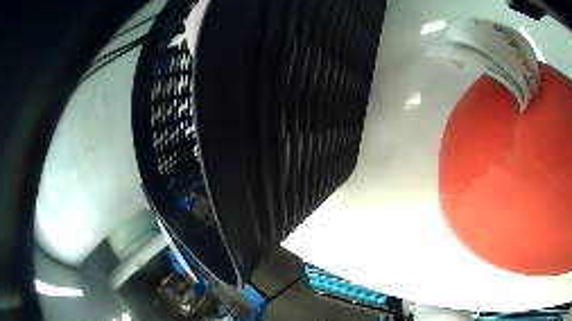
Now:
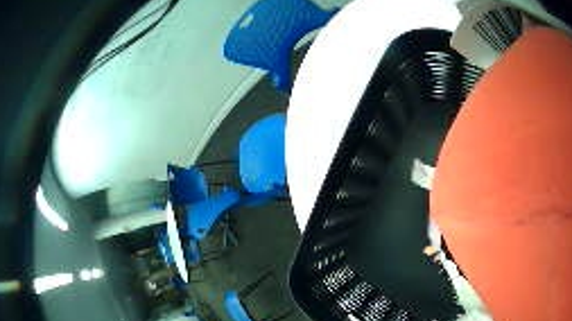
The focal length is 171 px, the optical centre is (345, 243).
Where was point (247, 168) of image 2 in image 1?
hidden
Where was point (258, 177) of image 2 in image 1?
hidden
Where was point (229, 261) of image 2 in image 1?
hidden
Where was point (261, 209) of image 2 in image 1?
hidden
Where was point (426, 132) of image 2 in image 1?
out of view
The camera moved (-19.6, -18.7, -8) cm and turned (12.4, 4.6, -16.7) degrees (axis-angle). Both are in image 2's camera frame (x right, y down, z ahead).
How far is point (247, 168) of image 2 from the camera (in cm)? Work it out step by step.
Match in image 1: hidden, so can't triangulate
Estimated depth ≈ 87.9 cm
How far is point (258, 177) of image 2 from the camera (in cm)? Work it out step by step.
Match in image 1: hidden, so can't triangulate
Estimated depth ≈ 85.7 cm
